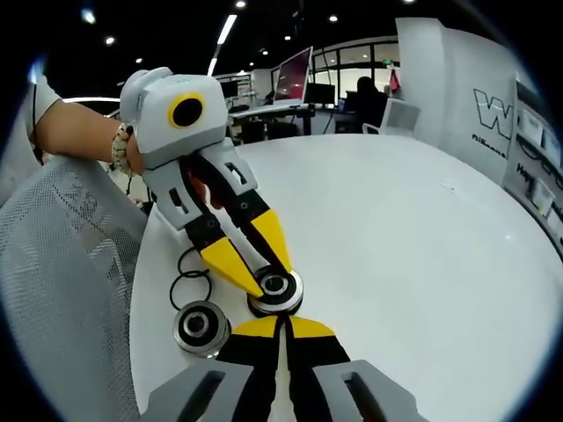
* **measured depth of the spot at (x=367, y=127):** 1.501 metres
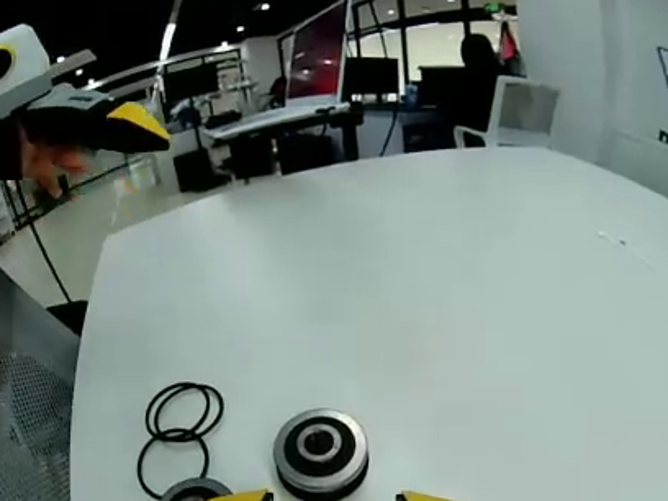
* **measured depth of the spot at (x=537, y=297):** 0.244 metres
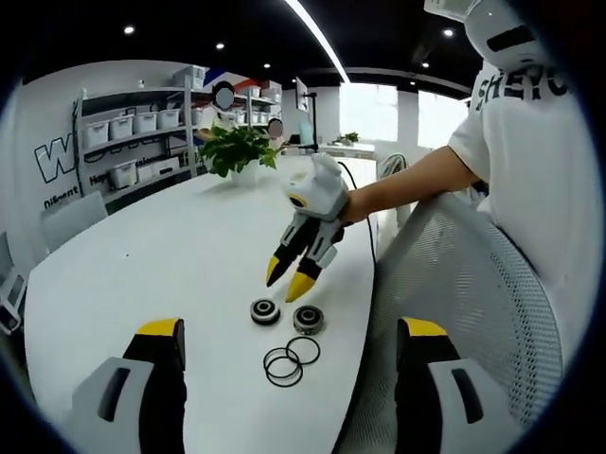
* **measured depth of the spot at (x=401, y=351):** 0.077 metres
